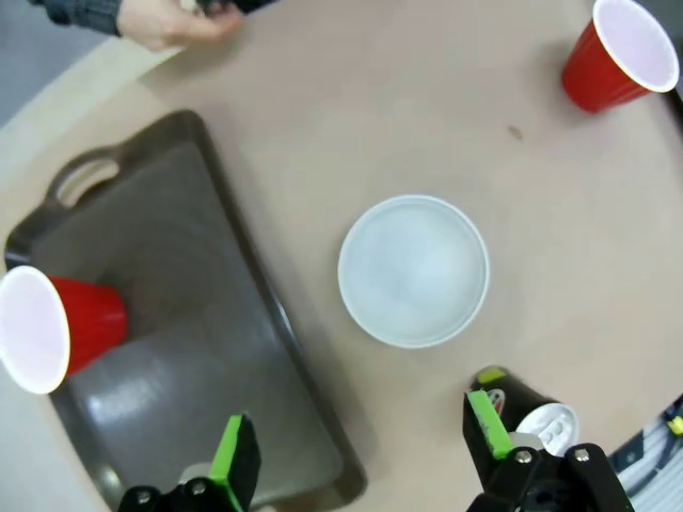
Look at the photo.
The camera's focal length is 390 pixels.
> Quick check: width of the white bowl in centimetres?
11.3 cm
